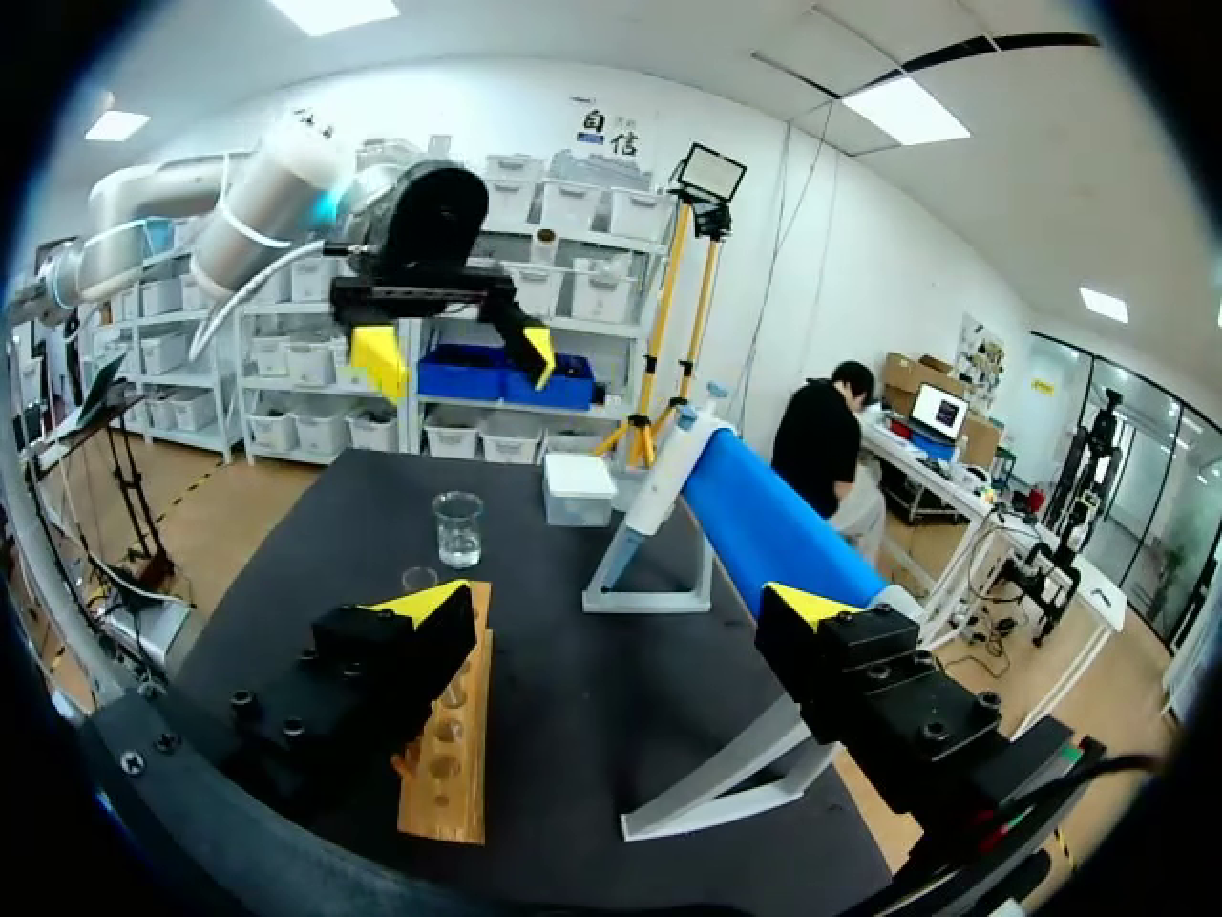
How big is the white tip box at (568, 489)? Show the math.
Actual size: about 11.3 cm
Edges: (543, 489), (615, 489)
Size in the image = 615 - 543 = 72 px
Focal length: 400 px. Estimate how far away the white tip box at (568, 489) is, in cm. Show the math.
Distance = focal length * actual size / size in the image = 400 * 11.3 / 72 = 62.8 cm
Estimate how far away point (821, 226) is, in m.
2.27
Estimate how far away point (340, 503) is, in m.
0.54
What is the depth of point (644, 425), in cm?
189.3
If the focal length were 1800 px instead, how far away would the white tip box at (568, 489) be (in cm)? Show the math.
Distance = focal length * actual size / size in the image = 1800 * 11.3 / 72 = 282.5 cm
